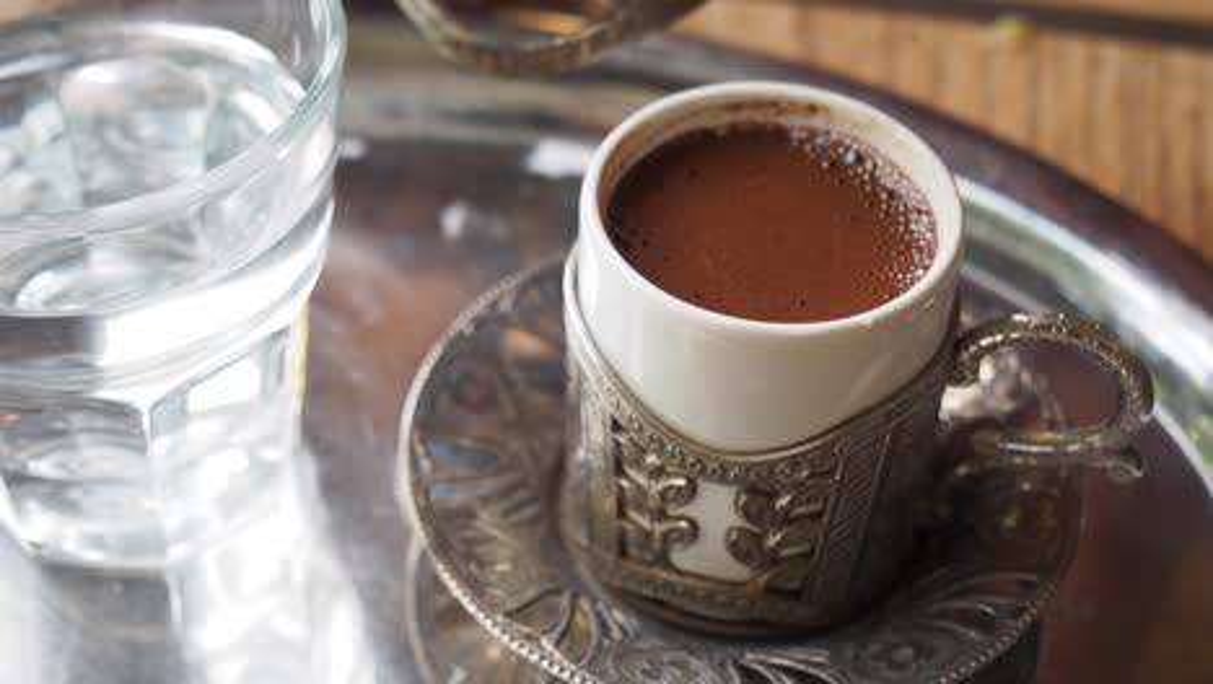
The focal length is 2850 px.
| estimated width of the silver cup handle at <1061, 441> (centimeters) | 3.0 |
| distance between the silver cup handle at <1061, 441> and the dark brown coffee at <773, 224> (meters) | 0.055 |
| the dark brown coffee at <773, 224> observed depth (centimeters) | 41.7 |
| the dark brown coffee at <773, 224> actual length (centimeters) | 4.8 |
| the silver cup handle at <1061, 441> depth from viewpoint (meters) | 0.427 |
